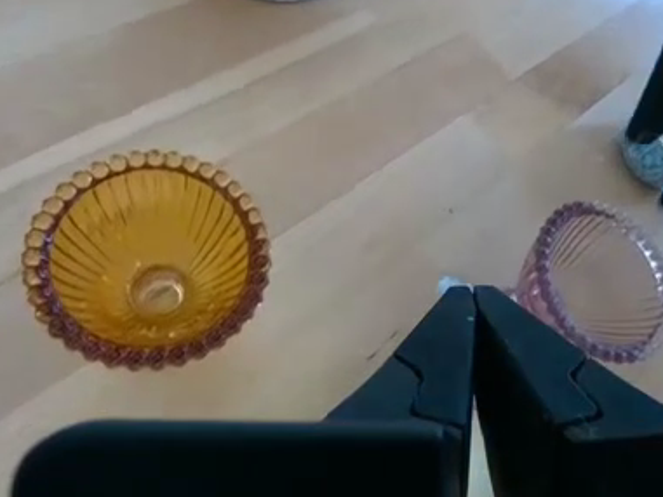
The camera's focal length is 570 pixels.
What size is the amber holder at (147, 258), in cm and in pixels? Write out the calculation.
True span ≈ 6.8 cm
Edges: (136, 151), (154, 368)
Span in the image = √((154 - 136)² + (368 - 151)²) = 218 px
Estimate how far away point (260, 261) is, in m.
0.179
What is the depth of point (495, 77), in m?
0.381
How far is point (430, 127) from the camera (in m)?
0.344
